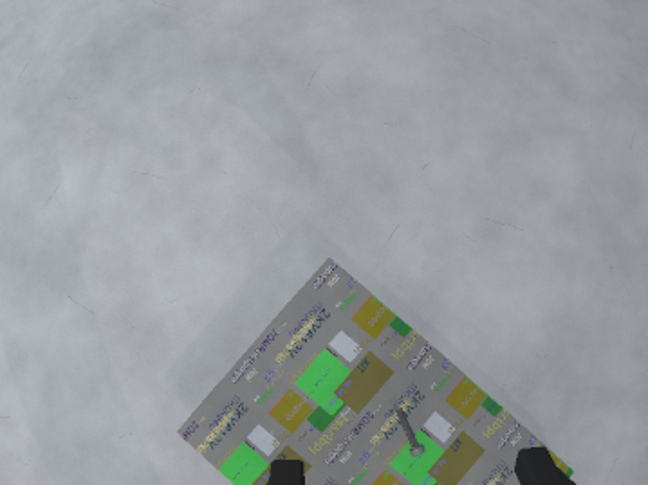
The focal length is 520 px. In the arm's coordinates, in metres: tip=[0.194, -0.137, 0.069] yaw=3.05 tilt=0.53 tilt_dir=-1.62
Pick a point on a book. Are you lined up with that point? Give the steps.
Book: pixel (361, 448)
Spot straight below the gripper: (381, 424)
Error right in the picture ≈ -0.010 m
Error up in the picture ≈ -0.011 m
Picture right, in the arm's axes = (cos(yaw), sin(yaw)) = (cos(3.05), sin(3.05)) = (-0.996, 0.091)
Picture up, in the arm's axes = (-sin(yaw), cos(yaw)) = (-0.091, -0.996)
Move = error right × picture right + error up × picture up = -0.010 × (-0.996, 0.091) + (-0.011) × (-0.091, -0.996) = (0.011, 0.010) m
Target = tip + move = (0.194, -0.137) + (0.011, 0.010) = (0.205, -0.127) m
Length of the move = √(0.011² + 0.010²) = 0.015 m
Lined up (within 0.02 m)? 0.015 < 0.02, so yes
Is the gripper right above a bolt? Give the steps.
Bolt: pixel (410, 435)
Spot straight below the gripper: (381, 424)
Error right in the picture ≈ 0.013 m
Error up in the picture ≈ -0.005 m
Picture right, in the arm's axes = (cos(yaw), sin(yaw)) = (cos(3.05), sin(3.05)) = (-0.996, 0.091)
Picture up, in the arm's axes = (-sin(yaw), cos(yaw)) = (-0.091, -0.996)
Move = error right × picture right + error up × picture up = 0.013 × (-0.996, 0.091) + (-0.005) × (-0.091, -0.996) = (-0.012, 0.006) m
Target = tip + move = (0.194, -0.137) + (-0.012, 0.006) = (0.182, -0.131) m
Length of the move = √((-0.012)² + 0.006²) = 0.013 m
Lined up (within 0.02 m)? 0.013 < 0.02, so yes
